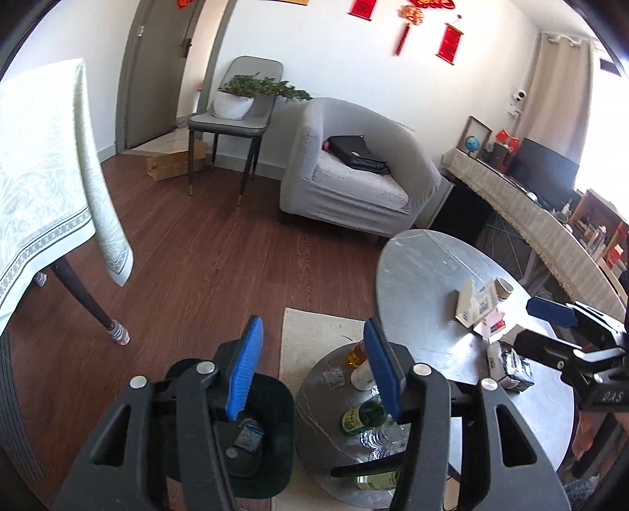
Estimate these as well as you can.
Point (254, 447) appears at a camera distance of 44.0cm.
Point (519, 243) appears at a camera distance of 117.0cm.
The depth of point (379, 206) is 108.1cm.
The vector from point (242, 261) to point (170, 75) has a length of 216.5cm.
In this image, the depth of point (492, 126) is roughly 124.5cm.
